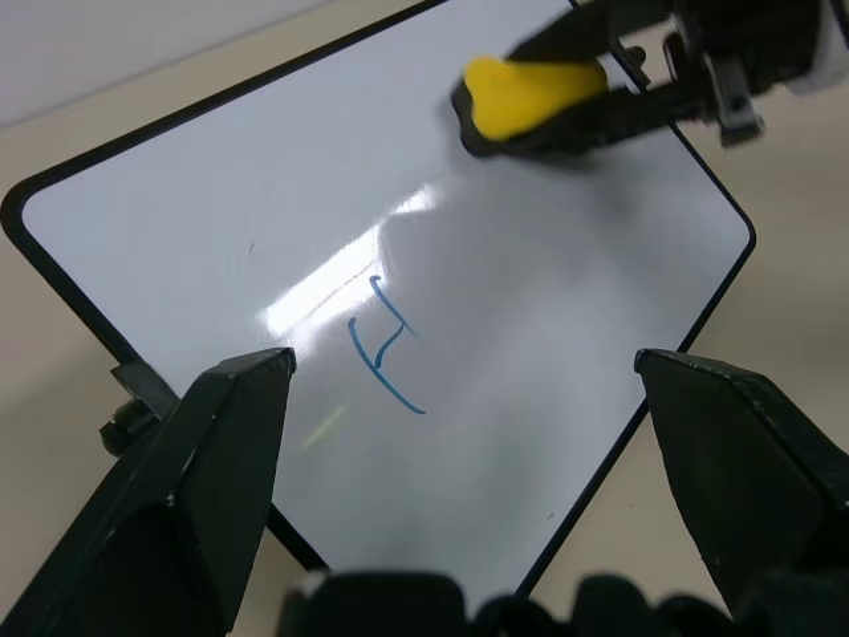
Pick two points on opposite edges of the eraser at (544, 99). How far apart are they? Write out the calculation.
Actual size ≈ 4.7 cm
Edges: (471, 99), (589, 99)
Apparent size = 589 - 471 = 118 px
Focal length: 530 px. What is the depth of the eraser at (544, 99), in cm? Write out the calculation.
Depth = focal length × actual size / apparent size = 530 × 4.7 / 118 = 21.1 cm
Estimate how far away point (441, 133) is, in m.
0.215
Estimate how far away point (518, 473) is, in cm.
18.3
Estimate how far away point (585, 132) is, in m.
0.209
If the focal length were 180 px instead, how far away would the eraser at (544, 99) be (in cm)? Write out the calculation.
Depth = focal length × actual size / apparent size = 180 × 4.7 / 118 = 7.2 cm
